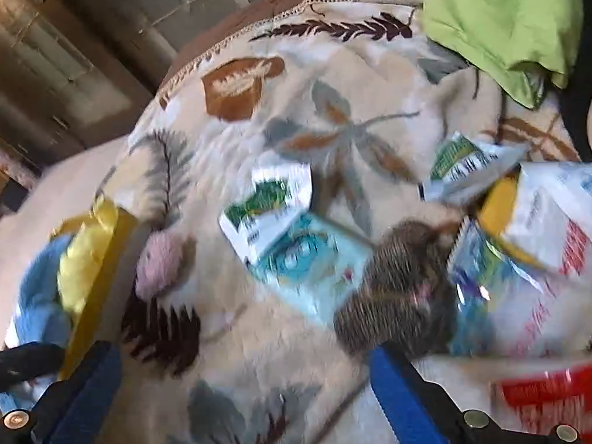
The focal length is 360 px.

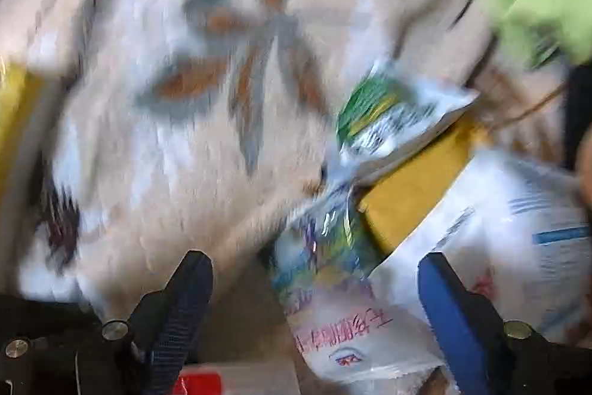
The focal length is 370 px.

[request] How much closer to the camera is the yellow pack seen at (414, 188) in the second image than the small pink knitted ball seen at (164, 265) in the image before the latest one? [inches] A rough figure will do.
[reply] 5 inches
